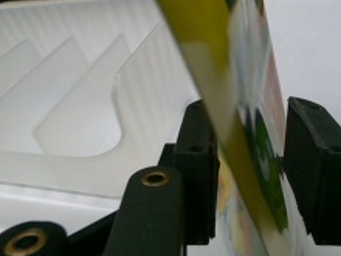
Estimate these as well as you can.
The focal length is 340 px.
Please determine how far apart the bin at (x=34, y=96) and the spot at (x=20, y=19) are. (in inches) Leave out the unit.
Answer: 4
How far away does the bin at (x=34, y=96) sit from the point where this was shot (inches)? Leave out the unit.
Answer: 12
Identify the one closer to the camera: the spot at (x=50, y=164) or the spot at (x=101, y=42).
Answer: spot at (x=50, y=164)
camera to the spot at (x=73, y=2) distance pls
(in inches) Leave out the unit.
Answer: 12
